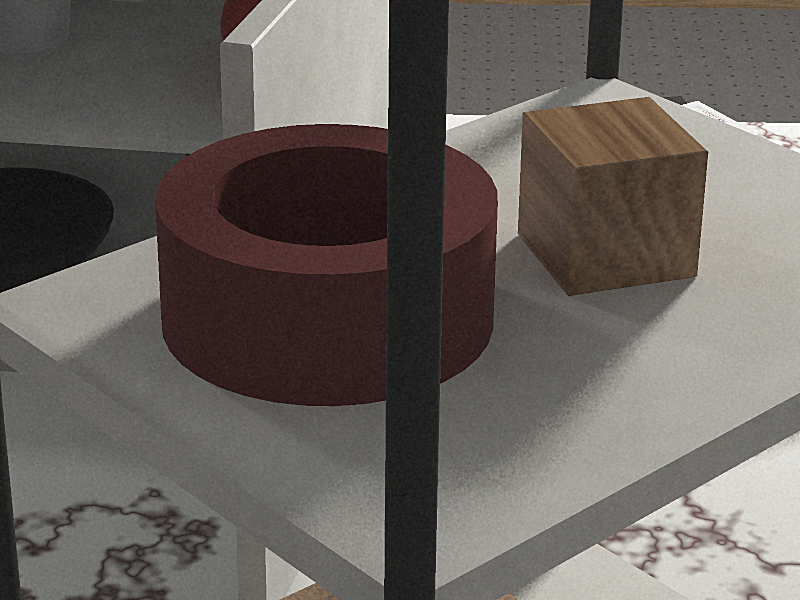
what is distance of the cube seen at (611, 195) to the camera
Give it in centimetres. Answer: about 71.8 cm
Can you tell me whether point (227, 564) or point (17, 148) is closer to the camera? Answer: point (227, 564)
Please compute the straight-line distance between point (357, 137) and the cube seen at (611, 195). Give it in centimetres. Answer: about 9.2 cm
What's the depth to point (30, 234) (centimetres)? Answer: about 131.2 cm
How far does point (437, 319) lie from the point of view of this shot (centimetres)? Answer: about 52.8 cm
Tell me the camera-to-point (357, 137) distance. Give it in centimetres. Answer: about 73.3 cm
